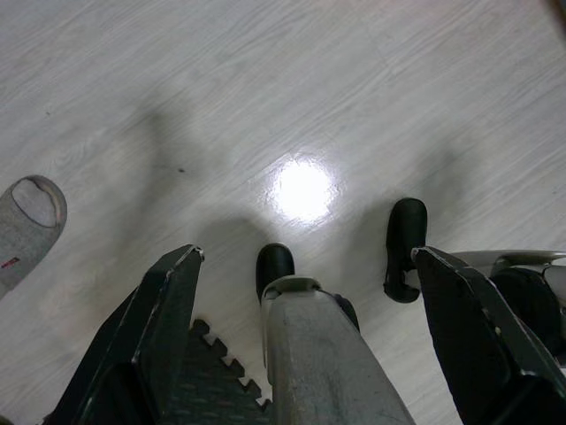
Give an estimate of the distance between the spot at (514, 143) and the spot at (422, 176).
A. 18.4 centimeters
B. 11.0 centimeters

A

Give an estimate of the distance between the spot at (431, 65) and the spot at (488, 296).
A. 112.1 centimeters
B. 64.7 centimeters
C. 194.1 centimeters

B

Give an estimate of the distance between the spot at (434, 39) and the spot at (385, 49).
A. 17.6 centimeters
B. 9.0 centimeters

B

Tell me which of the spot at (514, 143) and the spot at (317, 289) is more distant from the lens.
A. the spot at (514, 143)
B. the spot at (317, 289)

A

